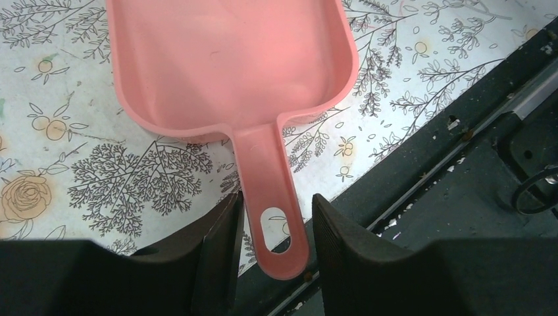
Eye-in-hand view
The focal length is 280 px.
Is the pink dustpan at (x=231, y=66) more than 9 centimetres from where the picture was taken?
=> yes
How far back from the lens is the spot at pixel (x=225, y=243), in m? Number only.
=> 0.098
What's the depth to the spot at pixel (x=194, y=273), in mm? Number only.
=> 64
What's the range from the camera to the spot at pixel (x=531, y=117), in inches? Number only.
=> 7.9
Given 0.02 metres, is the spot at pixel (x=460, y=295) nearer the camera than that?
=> no
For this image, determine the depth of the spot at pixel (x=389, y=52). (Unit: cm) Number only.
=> 20.2
